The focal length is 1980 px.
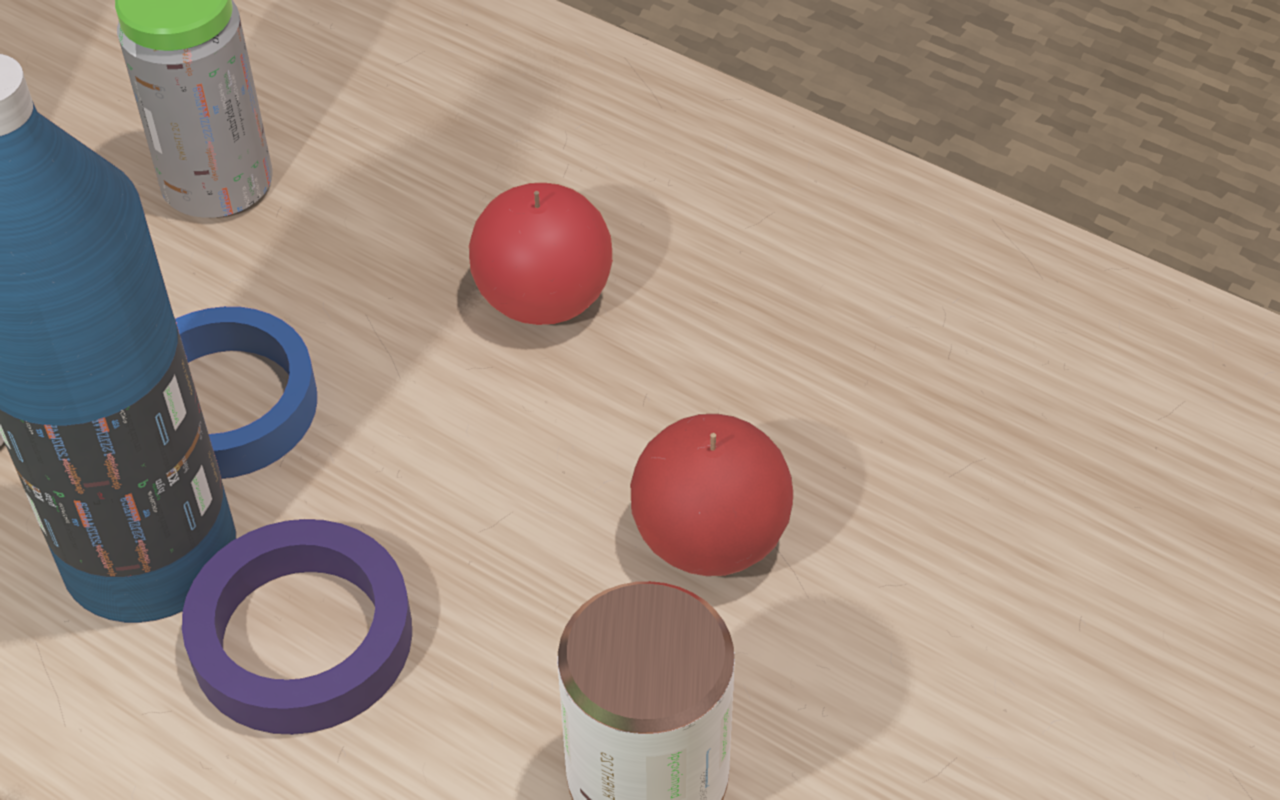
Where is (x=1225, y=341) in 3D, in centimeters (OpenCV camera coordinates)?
(31.7, -3.2, 107.4)

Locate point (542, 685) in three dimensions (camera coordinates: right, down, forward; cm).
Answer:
(-4.6, 13.6, 94.2)

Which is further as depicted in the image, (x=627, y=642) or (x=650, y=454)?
(x=650, y=454)

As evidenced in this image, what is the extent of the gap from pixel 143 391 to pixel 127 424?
0.017 m

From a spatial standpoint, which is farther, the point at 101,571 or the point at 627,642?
the point at 101,571

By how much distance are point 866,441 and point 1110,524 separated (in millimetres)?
130

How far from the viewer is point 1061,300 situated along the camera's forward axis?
3.588ft

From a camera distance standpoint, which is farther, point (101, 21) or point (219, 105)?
point (101, 21)

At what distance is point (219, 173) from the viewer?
110.8 cm

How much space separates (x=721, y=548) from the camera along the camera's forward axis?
93.6cm

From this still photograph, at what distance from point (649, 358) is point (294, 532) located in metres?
0.219

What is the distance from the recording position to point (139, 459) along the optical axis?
0.879 m

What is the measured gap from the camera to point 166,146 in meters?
1.094

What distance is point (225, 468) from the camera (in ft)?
3.331

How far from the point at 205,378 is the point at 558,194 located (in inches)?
8.42

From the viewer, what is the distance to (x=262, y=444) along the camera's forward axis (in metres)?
1.013

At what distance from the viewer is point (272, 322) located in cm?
105.7
